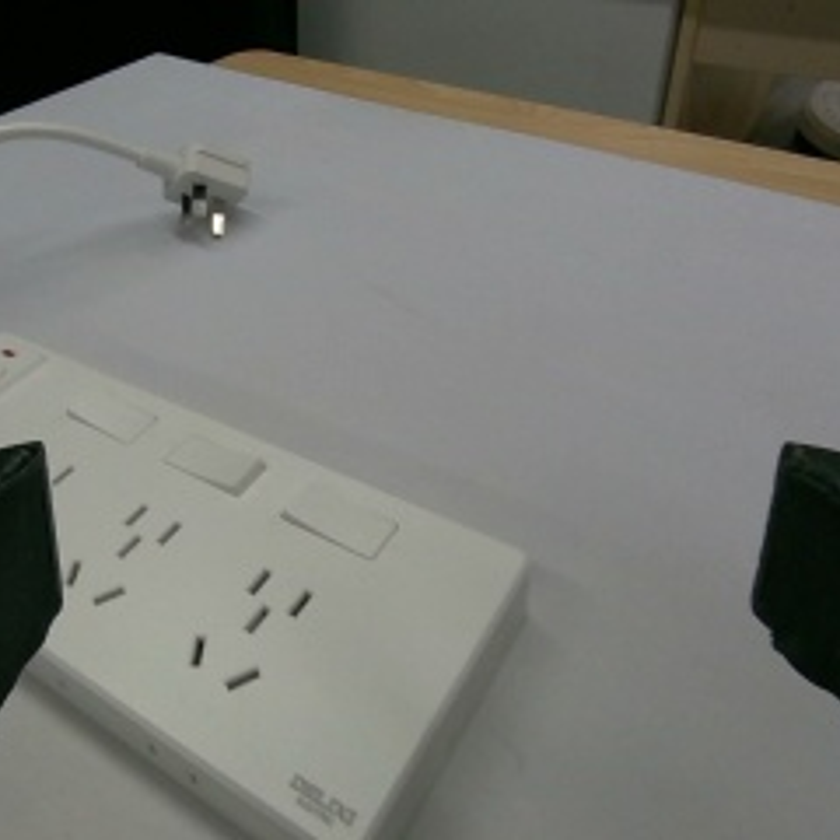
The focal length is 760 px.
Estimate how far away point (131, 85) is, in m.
0.562
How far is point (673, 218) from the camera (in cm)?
35.2
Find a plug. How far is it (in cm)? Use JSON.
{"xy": [204, 176], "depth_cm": 36.1}
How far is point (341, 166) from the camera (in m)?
0.428
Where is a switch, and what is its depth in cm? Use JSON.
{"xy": [334, 516], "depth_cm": 20.5}
